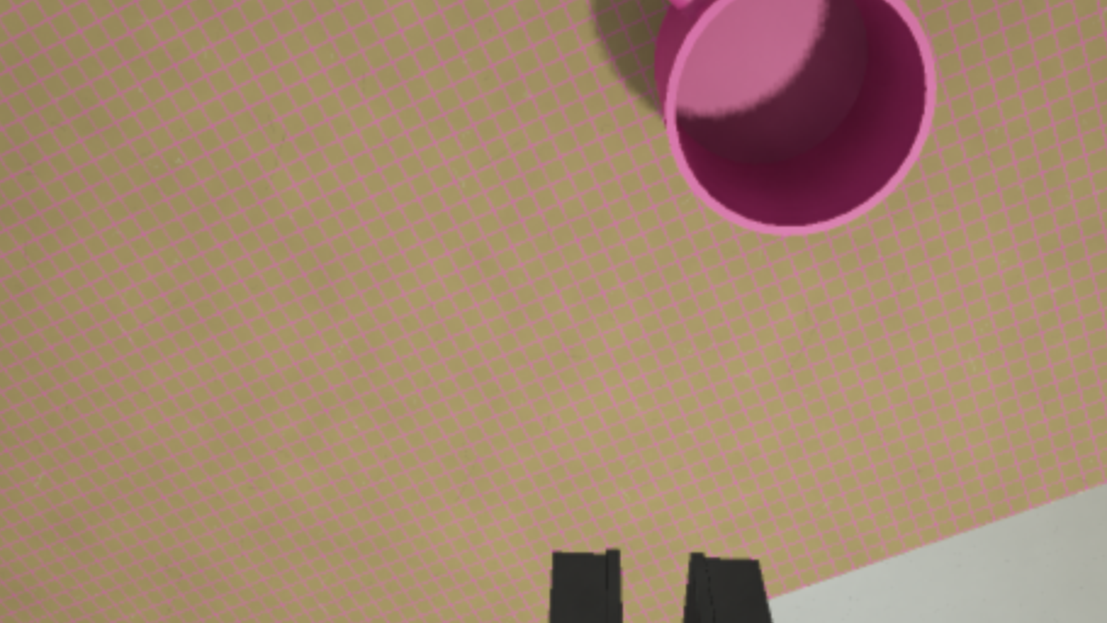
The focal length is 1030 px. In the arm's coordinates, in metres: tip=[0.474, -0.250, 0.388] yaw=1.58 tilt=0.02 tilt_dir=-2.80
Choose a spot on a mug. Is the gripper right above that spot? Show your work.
Mug: pixel (784, 81)
Where the gripper would land: (618, 84)
Gap right in the picture: about 0.064 m
Gap up in the picture: about 0.004 m
Picture right, in the arm's axes = (cos(yaw), sin(yaw)) = (cos(1.58), sin(1.58)) = (-0.009, 1.000)
Picture up, in the arm's axes = (-sin(yaw), cos(yaw)) = (-1.000, -0.009)
Move = gap right * picture right + gap up * picture up = 0.064 * (-0.009, 1.000) + 0.004 * (-1.000, -0.009) = (-0.005, 0.064) m
Goal = tip + move = (0.474, -0.250) + (-0.005, 0.064) = (0.469, -0.186) m
Distance to move = sqrt((-0.005)^2 + 0.064^2) = 0.064 m
Lined up (within 0.02 m)? 0.064 >= 0.02, so no
